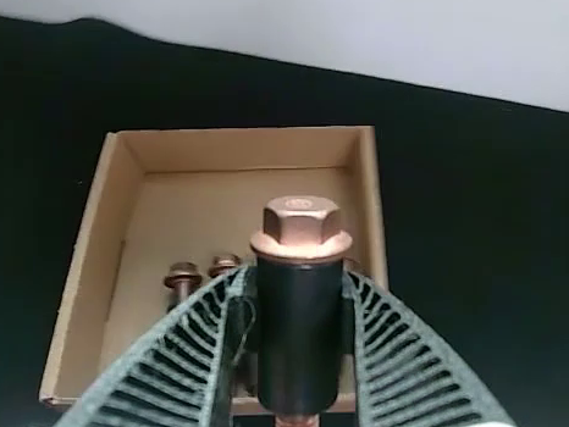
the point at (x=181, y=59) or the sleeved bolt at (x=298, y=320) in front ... sleeved bolt at (x=298, y=320)
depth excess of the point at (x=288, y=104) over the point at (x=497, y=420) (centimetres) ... 31.2
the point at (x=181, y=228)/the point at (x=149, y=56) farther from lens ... point at (x=149, y=56)
